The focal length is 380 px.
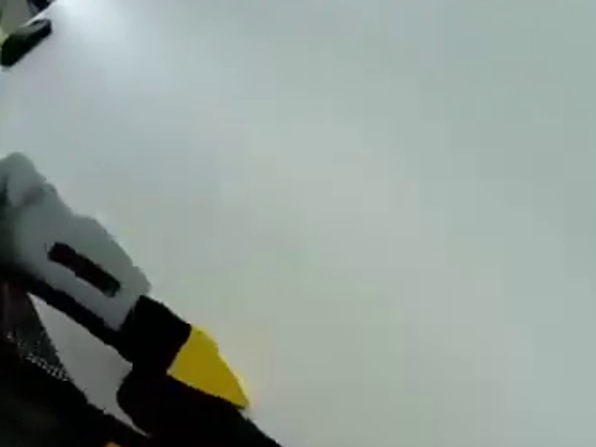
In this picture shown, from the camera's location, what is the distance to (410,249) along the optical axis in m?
0.18

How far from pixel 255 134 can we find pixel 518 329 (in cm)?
18.6

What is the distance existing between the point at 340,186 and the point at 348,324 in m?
0.08

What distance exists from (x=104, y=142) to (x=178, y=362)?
21.0cm

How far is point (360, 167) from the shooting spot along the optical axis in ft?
0.69

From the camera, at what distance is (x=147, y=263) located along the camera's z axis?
0.20 metres

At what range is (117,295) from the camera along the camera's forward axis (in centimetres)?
10.0

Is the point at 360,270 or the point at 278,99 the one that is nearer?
the point at 360,270

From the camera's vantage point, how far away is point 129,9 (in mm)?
397

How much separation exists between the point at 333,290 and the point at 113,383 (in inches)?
4.84

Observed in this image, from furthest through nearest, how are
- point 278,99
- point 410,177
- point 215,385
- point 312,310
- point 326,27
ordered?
1. point 326,27
2. point 278,99
3. point 410,177
4. point 312,310
5. point 215,385

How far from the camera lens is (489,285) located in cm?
16.8

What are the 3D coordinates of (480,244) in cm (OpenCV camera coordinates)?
(9.4, 0.7, 17.9)

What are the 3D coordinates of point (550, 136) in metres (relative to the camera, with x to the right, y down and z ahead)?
(0.169, -0.067, 0.210)

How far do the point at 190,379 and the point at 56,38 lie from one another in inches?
21.37

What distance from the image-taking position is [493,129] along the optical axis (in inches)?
8.51

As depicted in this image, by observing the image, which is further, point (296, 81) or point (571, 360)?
point (296, 81)

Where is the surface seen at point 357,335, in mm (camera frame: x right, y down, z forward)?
(27, 50, 165)

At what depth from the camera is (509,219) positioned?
7.25 inches

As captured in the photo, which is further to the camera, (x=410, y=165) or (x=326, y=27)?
(x=326, y=27)

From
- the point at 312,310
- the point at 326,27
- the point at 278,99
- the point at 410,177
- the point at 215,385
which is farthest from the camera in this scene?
the point at 326,27

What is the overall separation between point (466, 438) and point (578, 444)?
6.5 cm

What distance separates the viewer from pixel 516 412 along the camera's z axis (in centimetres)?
13.6
